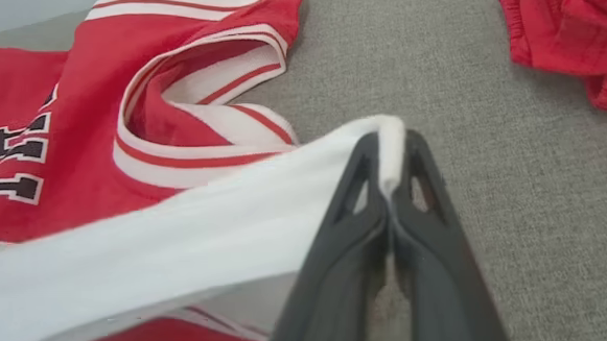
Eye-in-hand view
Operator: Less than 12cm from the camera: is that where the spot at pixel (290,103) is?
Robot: no
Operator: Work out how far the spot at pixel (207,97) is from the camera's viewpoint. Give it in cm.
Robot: Its depth is about 26.8cm.
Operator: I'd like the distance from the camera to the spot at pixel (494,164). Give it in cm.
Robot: It's 18.8cm away.
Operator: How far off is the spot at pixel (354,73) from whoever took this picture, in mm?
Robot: The depth is 248mm.
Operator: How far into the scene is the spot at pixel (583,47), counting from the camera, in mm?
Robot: About 165mm.
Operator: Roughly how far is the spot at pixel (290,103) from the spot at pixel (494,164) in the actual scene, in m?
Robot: Close to 0.104m.
